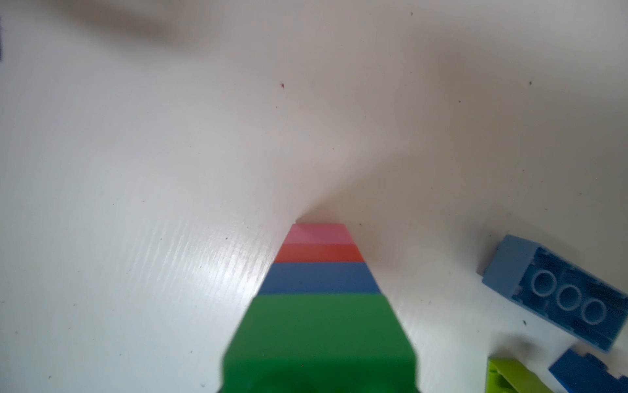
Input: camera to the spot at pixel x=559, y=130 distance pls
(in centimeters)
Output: 13.5cm
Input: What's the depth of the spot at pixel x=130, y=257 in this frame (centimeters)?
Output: 12.4cm
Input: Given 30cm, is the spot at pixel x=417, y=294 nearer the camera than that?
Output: Yes
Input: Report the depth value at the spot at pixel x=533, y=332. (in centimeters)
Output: 13.7cm
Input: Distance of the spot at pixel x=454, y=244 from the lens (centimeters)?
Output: 13.3cm
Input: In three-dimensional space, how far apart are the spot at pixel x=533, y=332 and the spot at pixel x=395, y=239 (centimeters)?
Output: 10.4cm
